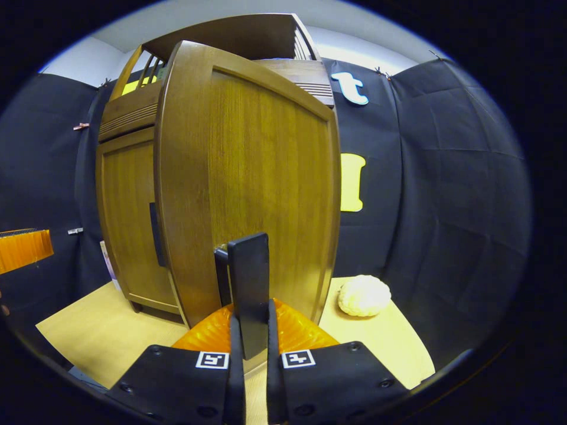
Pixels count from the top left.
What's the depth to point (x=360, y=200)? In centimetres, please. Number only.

85.0

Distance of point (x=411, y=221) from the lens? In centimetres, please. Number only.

83.4

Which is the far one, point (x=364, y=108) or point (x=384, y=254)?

point (x=384, y=254)

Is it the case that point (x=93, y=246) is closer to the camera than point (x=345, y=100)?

yes

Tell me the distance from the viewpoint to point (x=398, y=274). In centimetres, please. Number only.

85.7

